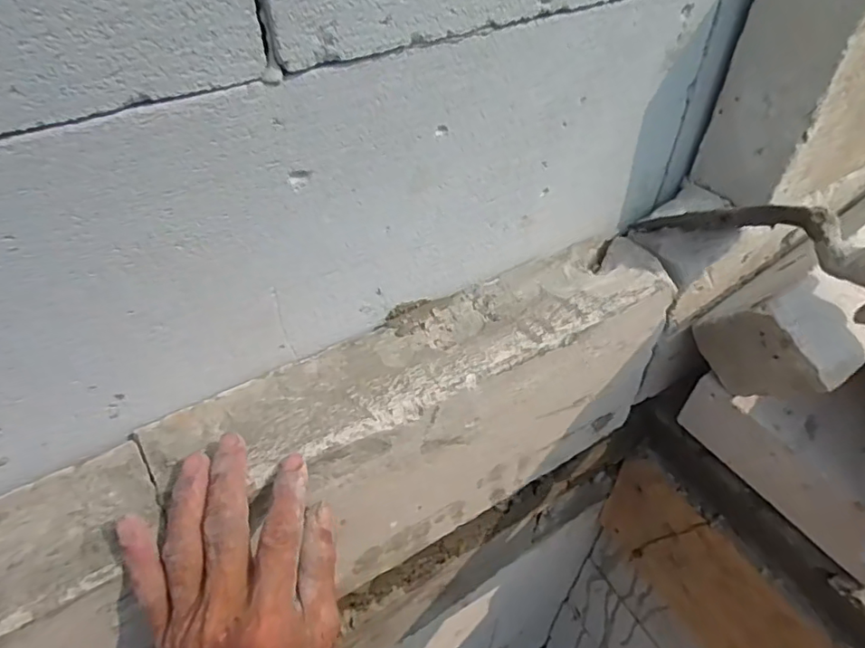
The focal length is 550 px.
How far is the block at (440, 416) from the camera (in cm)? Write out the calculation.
Opposite edges: (158, 494), (668, 274)
Real size ≈ 43.9 cm
Size in the image = √((668 − 158)² + (494 − 274)²) = 555 px
Depth = focal length × real size / size in the image = 550 × 43.9 / 555 = 43.5 cm
